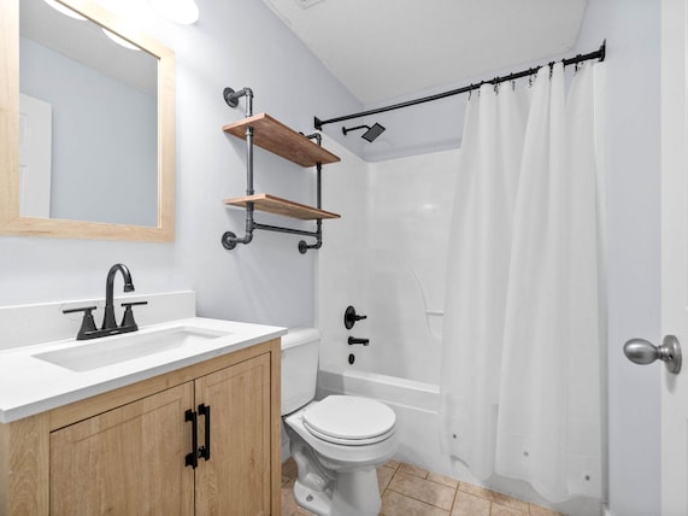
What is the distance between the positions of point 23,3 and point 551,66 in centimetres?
200

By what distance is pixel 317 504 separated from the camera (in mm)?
1354

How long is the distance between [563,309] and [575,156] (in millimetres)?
694

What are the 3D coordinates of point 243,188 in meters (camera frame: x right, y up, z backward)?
(-0.48, 0.34, -1.56)

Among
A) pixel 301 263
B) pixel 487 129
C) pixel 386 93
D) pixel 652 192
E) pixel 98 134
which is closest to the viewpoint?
pixel 652 192

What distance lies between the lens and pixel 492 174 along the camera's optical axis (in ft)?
5.10

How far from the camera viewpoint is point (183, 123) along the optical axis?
1.29 m

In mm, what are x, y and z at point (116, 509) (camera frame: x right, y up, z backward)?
(-457, -506, -657)

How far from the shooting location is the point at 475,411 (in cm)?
151

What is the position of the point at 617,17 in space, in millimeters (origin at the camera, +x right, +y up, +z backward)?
(1032, 905, -1146)

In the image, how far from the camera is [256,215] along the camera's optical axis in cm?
162

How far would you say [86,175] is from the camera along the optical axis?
103 centimetres

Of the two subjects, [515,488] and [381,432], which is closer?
[381,432]

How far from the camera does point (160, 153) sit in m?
1.20

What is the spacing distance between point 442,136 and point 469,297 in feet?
4.55

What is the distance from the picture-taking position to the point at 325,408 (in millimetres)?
1428

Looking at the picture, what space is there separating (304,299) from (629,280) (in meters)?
1.52

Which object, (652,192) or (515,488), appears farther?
(515,488)

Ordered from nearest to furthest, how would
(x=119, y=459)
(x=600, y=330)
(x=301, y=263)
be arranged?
(x=119, y=459) → (x=600, y=330) → (x=301, y=263)

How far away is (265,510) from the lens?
103 centimetres

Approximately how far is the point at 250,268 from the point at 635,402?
5.15 ft

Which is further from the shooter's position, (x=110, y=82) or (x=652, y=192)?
(x=110, y=82)

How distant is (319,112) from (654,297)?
6.42ft
